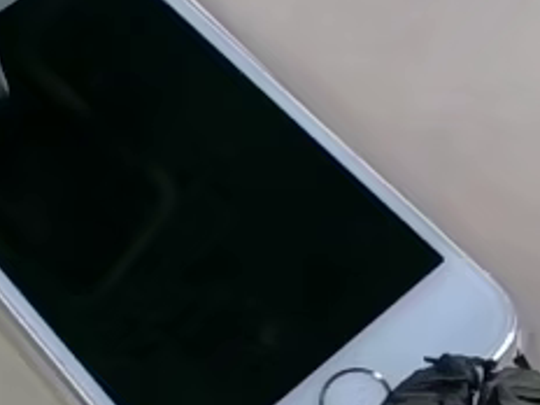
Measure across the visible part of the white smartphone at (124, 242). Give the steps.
Actual span ≈ 5.8 cm
Edge pixels: (17, 338), (290, 96)
Apparent span = √((290 - 17)² + (338 - 96)²) = 365 px
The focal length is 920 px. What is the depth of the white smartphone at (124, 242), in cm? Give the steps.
Depth = focal length × actual span / apparent span = 920 × 5.8 / 365 = 14.6 cm
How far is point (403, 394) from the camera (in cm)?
8.8
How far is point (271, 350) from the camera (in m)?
0.13
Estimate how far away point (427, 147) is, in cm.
15.3
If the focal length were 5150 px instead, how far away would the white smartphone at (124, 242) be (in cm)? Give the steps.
Depth = focal length × actual span / apparent span = 5150 × 5.8 / 365 = 81.8 cm
